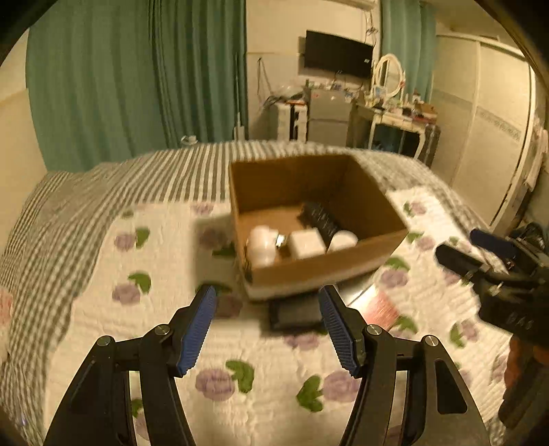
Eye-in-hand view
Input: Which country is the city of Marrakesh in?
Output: Marrakesh is in Morocco.
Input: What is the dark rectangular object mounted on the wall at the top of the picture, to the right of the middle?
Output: A TV or monitor screen
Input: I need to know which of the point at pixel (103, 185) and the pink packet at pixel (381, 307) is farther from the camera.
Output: Probably the point at pixel (103, 185).
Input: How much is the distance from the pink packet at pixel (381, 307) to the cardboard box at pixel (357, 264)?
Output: That's roughly 8.1 centimetres.
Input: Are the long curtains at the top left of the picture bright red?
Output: No, those curtains are green.
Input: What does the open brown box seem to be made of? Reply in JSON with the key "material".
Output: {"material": "cardboard"}
